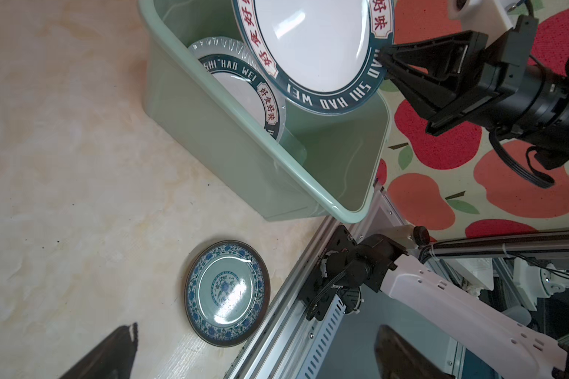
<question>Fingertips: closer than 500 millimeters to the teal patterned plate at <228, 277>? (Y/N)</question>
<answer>Y</answer>
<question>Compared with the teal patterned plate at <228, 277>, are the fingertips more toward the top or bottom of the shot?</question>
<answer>Bottom</answer>
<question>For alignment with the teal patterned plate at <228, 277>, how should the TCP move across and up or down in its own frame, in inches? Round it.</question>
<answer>2 inches left and 9 inches down</answer>
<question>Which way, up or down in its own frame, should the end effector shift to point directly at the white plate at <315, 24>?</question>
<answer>Up</answer>
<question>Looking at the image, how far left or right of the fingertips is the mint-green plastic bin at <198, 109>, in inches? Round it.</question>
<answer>3 inches left</answer>
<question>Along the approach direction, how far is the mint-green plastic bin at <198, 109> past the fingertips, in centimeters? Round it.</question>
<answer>27 centimeters</answer>
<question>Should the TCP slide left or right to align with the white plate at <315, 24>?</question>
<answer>Right</answer>
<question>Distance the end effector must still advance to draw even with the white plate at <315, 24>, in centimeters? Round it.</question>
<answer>19 centimeters</answer>
